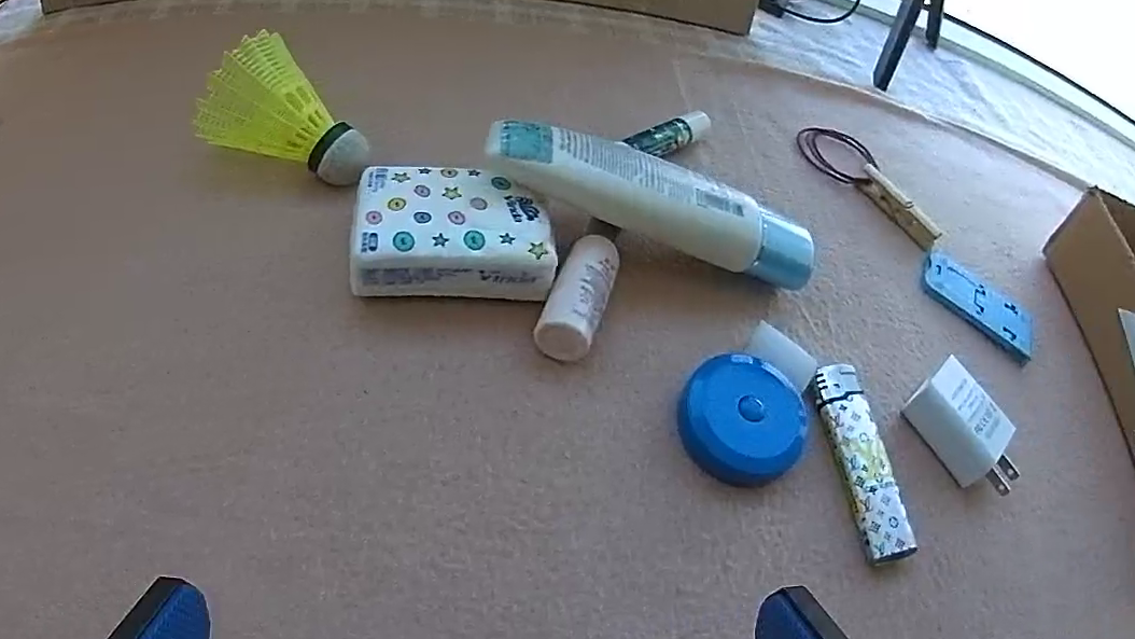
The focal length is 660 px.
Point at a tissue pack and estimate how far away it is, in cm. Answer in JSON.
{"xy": [449, 237], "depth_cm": 23.2}
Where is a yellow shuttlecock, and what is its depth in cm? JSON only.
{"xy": [266, 108], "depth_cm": 25.5}
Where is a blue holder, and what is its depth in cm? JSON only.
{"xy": [977, 302], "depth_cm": 27.9}
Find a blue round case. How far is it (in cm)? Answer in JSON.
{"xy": [740, 415], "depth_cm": 22.0}
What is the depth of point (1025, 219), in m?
0.340
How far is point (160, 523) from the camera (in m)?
0.197
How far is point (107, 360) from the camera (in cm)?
22.7
